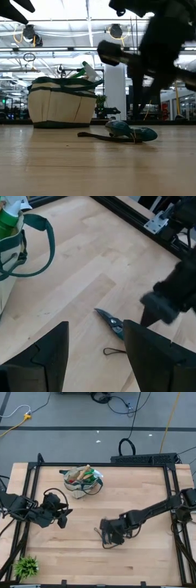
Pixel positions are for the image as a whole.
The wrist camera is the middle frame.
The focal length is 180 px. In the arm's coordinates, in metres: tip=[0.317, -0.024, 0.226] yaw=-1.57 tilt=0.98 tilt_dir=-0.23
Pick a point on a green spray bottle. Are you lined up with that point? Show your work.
Green spray bottle: at (3, 220)
Where the gripper would land if it went straight down: (40, 382)
Error right in the image ≈ -0.103 m
Error up in the image ≈ 0.213 m
Image right, in the arm's axes = (cos(yaw), sin(yaw)) = (cos(-1.57), sin(-1.57)) = (0.001, -1.000)
Image up, in the arm's axes = (-sin(yaw), cos(yaw)) = (1.000, 0.001)
Move = error right × image right + error up × image up = -0.103 × (0.001, -1.000) + 0.213 × (1.000, 0.001) = (0.213, 0.103) m
Target = tip + move = (0.317, -0.024) + (0.213, 0.103) = (0.530, 0.079) m
Distance to move = √(0.213² + 0.103²) = 0.237 m
Lined up (within 0.02 m)? 0.237 ≥ 0.02, so no
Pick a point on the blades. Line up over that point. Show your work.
Blades: at (112, 322)
Where the gripper would land if it went straight down: (40, 382)
Error right in the image ≈ 0.137 m
Error up in the image ≈ 0.120 m
Image right, in the arm's axes = (cos(yaw), sin(yaw)) = (cos(-1.57), sin(-1.57)) = (0.001, -1.000)
Image up, in the arm's axes = (-sin(yaw), cos(yaw)) = (1.000, 0.001)
Move = error right × image right + error up × image up = 0.137 × (0.001, -1.000) + 0.120 × (1.000, 0.001) = (0.120, -0.137) m
Target = tip + move = (0.317, -0.024) + (0.120, -0.137) = (0.437, -0.161) m
Distance to move = √(0.120² + (-0.137)²) = 0.182 m
Lined up before the move (within 0.02 m)? 0.182 ≥ 0.02, so no
